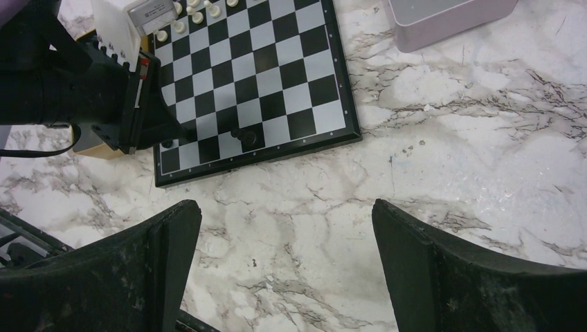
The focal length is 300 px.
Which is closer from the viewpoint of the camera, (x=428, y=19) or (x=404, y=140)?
(x=428, y=19)

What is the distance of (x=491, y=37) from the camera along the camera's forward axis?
0.298 m

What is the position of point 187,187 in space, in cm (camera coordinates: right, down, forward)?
(-14.5, 2.6, 40.6)

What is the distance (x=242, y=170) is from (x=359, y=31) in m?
0.218

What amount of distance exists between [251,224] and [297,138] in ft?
0.387

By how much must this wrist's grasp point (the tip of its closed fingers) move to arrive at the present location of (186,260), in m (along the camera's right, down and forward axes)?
(-0.042, 0.021, -0.019)

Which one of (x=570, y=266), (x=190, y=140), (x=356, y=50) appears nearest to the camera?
(x=570, y=266)

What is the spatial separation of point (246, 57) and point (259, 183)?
0.161 metres

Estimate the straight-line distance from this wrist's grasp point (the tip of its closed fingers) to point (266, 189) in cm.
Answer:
21.7

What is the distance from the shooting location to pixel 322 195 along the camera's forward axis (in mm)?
338

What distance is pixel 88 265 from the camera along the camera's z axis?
72 mm

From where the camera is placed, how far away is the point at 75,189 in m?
0.489

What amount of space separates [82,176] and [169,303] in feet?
1.577

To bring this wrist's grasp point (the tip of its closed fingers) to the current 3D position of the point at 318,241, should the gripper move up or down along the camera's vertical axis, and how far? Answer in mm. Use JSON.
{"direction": "down", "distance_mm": 63}

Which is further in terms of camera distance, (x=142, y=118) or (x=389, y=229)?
(x=142, y=118)

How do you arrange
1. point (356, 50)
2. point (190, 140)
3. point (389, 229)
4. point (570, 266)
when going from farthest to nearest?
point (190, 140) → point (356, 50) → point (570, 266) → point (389, 229)

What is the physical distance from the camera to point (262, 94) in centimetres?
36.5

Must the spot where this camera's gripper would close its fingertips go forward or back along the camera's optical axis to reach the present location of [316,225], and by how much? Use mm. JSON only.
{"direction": "forward", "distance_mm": 186}

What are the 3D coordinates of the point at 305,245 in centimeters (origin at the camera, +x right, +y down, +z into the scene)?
(1.2, 8.7, 33.7)

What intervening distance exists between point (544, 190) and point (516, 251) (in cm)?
6.0

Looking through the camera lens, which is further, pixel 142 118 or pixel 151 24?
pixel 142 118

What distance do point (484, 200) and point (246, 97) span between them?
0.925ft

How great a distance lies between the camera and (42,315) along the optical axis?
0.191 feet

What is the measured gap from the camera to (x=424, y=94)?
1.028 feet

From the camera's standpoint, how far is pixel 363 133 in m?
0.330

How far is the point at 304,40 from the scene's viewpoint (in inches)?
13.96

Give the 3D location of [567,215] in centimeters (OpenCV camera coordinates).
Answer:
(23.5, 4.1, 25.6)
